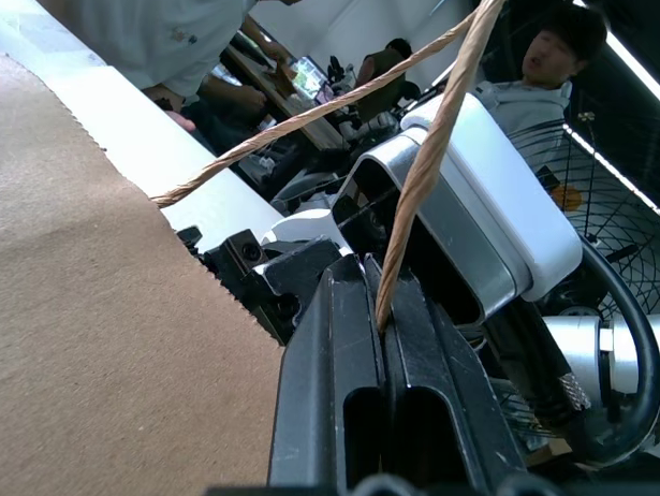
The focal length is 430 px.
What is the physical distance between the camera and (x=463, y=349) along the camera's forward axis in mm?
70

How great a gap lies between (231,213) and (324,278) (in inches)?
18.65

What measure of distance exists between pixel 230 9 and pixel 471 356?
3.496 ft

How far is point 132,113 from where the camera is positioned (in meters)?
0.526

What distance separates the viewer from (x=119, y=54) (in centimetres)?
86.7

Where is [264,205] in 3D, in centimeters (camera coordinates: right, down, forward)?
(-10.3, -6.8, 66.7)

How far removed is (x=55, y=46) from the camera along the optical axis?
1.604 feet

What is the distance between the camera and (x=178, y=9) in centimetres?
87.1

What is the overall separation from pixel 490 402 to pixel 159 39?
1032 millimetres

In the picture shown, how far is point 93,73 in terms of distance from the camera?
20.61 inches

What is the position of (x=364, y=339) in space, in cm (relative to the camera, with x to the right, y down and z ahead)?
(0.5, 1.4, 6.7)

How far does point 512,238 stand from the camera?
0.097 meters

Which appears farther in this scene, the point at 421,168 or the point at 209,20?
the point at 209,20

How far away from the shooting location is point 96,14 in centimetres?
77.0

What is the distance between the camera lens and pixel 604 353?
26.7cm

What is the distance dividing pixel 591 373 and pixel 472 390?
0.838ft

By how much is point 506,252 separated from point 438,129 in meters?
0.046

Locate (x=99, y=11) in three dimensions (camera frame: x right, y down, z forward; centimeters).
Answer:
(-42.8, -44.0, 76.9)

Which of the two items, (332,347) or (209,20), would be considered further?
(209,20)

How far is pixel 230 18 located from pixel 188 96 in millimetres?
199
